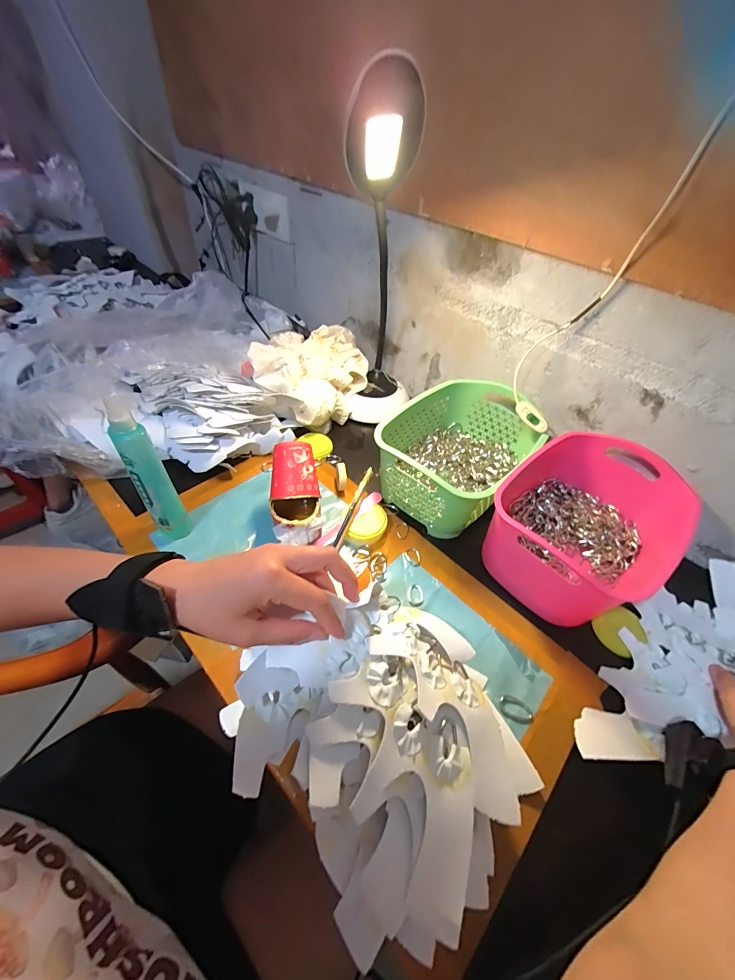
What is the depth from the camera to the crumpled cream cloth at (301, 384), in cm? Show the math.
Edges: (250, 363), (368, 363)
Real size parallel to the image plane ≈ 23.3 cm
Apparent size = 368 - 250 = 118 px
Focal length ≈ 360 px
Depth = focal length · real size / apparent size = 360 · 23.3 / 118 = 71.1 cm
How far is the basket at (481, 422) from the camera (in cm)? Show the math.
Edges: (504, 384), (397, 509)
Real size parallel to the image plane ≈ 27.3 cm
Apparent size = √((504 - 397)² + (509 - 384)²) = 165 px
Depth = focal length · real size / apparent size = 360 · 27.3 / 165 = 59.6 cm
